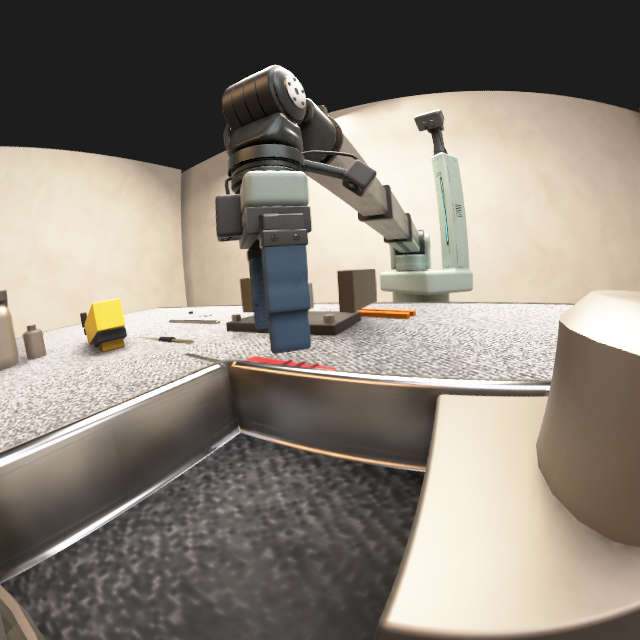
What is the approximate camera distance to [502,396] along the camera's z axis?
8.9 cm

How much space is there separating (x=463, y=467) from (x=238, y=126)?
0.942 feet

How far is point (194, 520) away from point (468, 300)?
2470mm

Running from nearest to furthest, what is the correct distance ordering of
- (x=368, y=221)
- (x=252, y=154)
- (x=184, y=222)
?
(x=252, y=154)
(x=368, y=221)
(x=184, y=222)

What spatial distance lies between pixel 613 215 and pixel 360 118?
2602 millimetres

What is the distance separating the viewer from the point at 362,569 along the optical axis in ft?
0.213

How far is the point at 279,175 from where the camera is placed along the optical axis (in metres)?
0.183

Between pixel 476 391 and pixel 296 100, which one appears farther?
pixel 296 100

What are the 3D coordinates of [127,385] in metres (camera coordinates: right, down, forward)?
(-0.200, 0.068, 0.236)

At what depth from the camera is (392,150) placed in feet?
7.118

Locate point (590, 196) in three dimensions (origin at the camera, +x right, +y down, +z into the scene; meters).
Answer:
(2.374, -1.084, 1.433)

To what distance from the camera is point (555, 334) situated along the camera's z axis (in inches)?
11.66

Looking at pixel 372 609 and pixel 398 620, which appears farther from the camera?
pixel 372 609

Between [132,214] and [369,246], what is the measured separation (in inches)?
110.80

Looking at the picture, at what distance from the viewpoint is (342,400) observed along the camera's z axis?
127 mm

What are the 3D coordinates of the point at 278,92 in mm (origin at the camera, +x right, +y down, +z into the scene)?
(-35, -193, 179)

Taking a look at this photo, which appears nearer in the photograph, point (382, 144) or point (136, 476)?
point (136, 476)

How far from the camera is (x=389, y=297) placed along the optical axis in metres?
2.462

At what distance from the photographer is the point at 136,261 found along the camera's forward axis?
2.820m

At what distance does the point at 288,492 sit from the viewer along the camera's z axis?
0.107 metres

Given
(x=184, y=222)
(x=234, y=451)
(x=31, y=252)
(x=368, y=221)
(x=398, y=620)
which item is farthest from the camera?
(x=184, y=222)

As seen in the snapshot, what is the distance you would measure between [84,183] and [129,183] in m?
0.625

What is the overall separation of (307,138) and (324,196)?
250.9 centimetres
